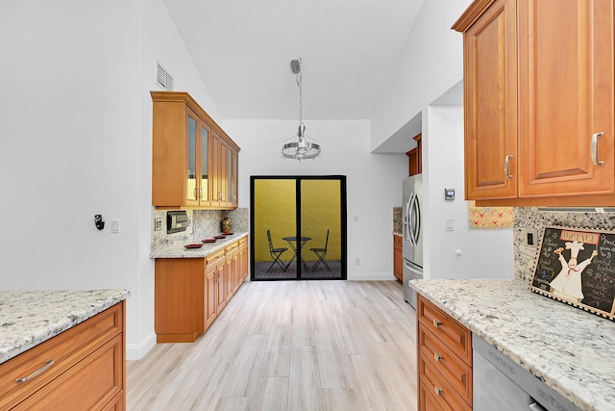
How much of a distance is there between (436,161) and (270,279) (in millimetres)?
3720

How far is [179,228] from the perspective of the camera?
3617 mm

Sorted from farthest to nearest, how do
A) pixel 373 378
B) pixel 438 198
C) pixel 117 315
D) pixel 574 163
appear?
pixel 438 198 → pixel 373 378 → pixel 117 315 → pixel 574 163

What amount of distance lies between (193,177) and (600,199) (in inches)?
124

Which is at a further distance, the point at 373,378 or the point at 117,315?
the point at 373,378

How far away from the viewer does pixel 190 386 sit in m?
2.24

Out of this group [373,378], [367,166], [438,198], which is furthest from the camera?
[367,166]

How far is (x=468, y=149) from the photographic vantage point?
5.32 ft

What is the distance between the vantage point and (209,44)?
3.88 metres

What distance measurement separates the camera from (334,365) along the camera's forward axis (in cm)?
254

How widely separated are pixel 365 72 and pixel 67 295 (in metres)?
4.41

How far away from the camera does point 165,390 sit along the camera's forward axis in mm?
2193

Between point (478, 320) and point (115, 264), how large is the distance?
281 centimetres

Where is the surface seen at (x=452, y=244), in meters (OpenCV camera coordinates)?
(1.49, 0.40, 3.09)

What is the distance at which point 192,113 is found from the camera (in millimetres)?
3195

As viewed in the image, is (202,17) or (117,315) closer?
(117,315)

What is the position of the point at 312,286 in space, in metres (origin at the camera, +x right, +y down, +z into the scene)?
(0.09, 1.41, 5.23)

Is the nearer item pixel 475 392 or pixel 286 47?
pixel 475 392

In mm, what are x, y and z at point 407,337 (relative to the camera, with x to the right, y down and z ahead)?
(1038, 1361, 3092)

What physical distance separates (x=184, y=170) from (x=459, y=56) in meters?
2.72

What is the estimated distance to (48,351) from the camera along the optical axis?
3.31 ft

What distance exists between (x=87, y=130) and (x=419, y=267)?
153 inches

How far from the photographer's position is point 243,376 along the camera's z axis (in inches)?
93.2
